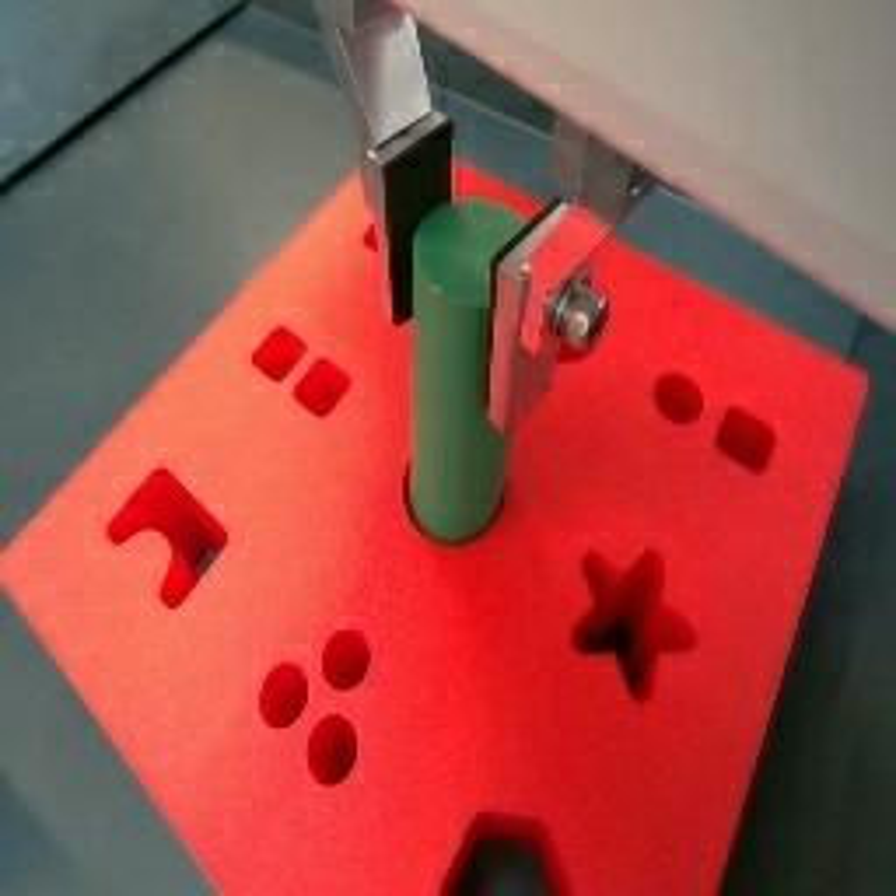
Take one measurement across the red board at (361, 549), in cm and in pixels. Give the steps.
Actual size ≈ 24.5 cm
Endpoints: (82, 466), (779, 675)
Size in pixels = √((779 - 82)² + (675 - 466)²) = 728 px
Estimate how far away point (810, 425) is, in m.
0.195
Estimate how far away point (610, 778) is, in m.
0.150
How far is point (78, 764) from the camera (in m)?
0.209
